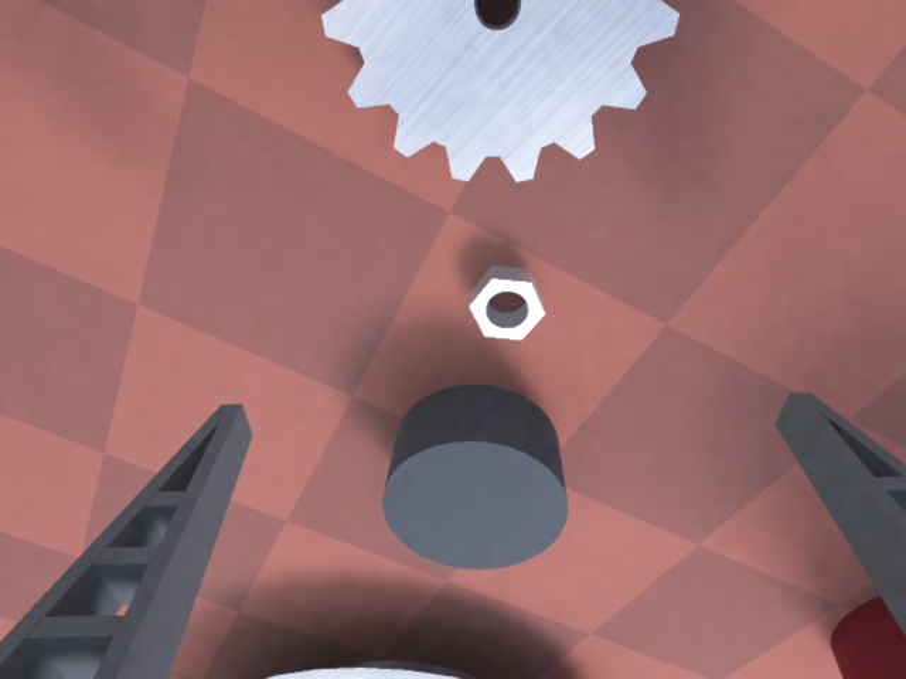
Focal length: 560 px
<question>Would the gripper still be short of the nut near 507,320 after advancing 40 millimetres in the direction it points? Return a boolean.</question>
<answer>False</answer>
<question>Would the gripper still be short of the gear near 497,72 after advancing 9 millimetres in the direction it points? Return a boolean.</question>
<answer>True</answer>
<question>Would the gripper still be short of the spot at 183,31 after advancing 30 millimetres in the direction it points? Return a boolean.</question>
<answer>True</answer>
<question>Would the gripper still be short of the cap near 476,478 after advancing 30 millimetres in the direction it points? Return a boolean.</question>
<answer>False</answer>
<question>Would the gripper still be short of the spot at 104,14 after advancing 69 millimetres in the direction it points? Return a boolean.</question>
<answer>False</answer>
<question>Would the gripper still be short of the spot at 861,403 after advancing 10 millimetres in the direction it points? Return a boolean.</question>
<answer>True</answer>
